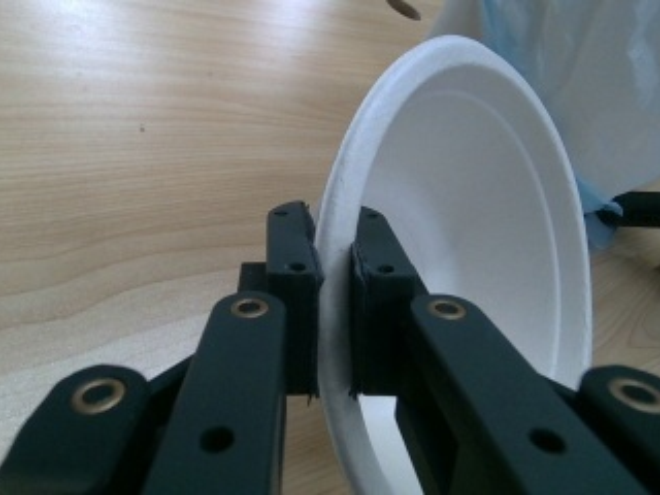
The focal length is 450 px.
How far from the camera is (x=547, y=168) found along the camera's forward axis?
196 mm

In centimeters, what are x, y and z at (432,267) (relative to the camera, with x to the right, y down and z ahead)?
(4.5, 0.9, 20.5)

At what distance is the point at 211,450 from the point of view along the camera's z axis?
5.2 centimetres

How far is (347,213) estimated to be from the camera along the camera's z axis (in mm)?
98

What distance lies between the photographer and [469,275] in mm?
208

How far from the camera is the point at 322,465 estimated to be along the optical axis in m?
0.169

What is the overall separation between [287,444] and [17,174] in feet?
0.521

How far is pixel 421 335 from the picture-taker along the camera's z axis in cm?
7.3

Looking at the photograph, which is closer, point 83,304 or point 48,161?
point 83,304

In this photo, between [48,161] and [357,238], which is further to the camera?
[48,161]

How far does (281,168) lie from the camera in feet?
0.857

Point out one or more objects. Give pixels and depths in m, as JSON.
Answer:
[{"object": "white foam bowl", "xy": [475, 225], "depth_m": 0.204}]

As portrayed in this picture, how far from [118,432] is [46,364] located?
0.119 m

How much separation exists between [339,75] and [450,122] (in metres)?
0.208

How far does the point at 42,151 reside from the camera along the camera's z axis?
193mm

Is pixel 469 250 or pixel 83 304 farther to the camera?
pixel 469 250

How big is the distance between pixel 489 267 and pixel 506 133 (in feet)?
0.191

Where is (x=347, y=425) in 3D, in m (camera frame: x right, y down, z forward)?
(0.003, 0.037, 0.092)
